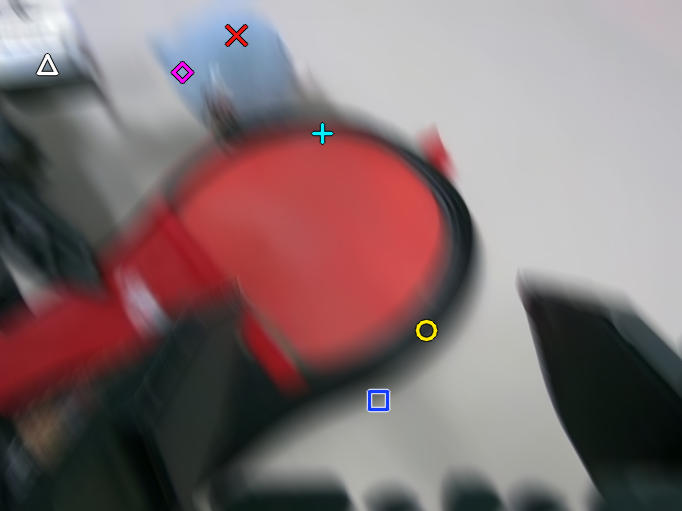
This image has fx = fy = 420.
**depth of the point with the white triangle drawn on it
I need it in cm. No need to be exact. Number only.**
18

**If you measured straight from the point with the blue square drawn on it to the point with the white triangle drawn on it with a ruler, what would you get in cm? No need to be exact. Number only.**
23

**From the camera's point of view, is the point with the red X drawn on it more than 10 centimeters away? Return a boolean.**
True

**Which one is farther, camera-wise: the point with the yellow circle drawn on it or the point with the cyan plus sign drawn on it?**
point with the cyan plus sign drawn on it

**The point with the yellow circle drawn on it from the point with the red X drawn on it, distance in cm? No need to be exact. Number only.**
20

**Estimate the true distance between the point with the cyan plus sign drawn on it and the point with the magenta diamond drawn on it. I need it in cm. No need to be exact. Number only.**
9

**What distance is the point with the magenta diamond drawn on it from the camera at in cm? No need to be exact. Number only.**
25

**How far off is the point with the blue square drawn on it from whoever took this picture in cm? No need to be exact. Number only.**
22

